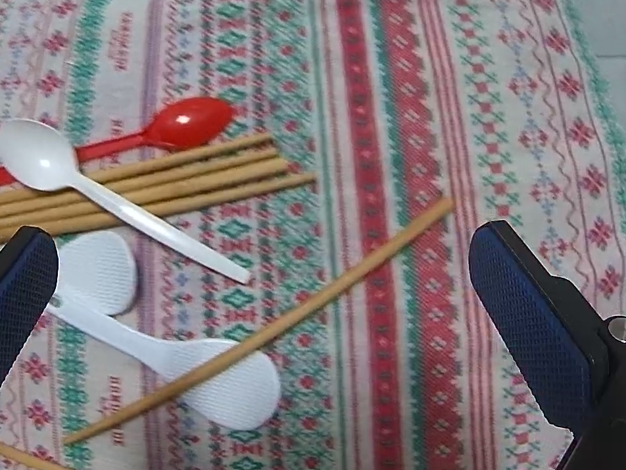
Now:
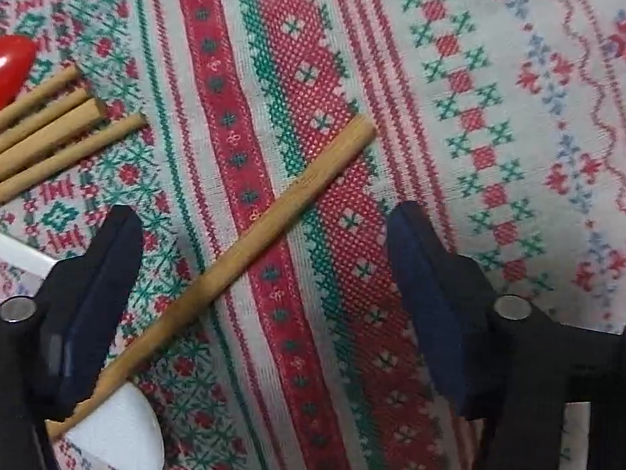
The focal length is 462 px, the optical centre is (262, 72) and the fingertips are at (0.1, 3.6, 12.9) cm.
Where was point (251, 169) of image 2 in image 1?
[378, 218]
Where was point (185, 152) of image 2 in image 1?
[338, 201]
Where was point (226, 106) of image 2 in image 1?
[369, 179]
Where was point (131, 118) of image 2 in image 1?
[304, 175]
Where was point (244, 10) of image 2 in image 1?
[389, 126]
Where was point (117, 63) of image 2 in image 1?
[300, 138]
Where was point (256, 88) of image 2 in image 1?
[389, 172]
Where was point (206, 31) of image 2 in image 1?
[363, 133]
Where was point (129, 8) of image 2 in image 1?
[313, 106]
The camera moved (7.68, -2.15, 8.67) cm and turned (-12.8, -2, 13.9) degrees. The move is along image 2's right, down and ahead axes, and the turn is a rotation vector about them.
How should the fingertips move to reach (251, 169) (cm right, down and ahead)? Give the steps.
In image 1: (378, 218)
Lens distortion: too large to triangulate
Depth by eye ~ 13.1 cm
Right of the camera = (x - centre x) * depth / focal length = (251 - 262) * 13.1 / 462 = -0.3 cm
Down from the camera = (y - centre y) * depth / focal length = (169 - 72) * 13.1 / 462 = 2.8 cm
Offset = (right, down, depth) - fingertips = (-0.3, 2.8, 13.1) - (0.1, 3.6, 12.9) = (-0.4, -0.8, 0.2) cm
Is that point where the fingertips would close? yes
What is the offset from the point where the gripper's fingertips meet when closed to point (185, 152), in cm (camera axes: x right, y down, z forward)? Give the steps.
In image 1: (338, 201)
Lens distortion: small
Corrected for the turn = (338, 201) rotated by (12.8, 2, -13.9) degrees = (368, 73)
Disparity in x = 368 - 185 = 183 px
Pixels from centre = 368 - 262 = 106 px
Depth = (focal length * move right - pixels from centre * move ahead) / disparity = (462 * 7.68 - 106 * 8.67) / 183 = (3548.16 - 919.02) / 183 = 2629.14 / 183 = 14.4 cm
Right of the camera = (x - centre x) * depth / focal length = (185 - 262) * 14.4 / 462 = -2.4 cm
Down from the camera = (y - centre y) * depth / focal length = (152 - 72) * 14.4 / 462 = 2.5 cm
Offset = (right, down, depth) - fingertips = (-2.4, 2.5, 14.4) - (0.1, 3.6, 12.9) = (-2.5, -1.1, 1.5) cm
Is that point where the fingertips would close? no
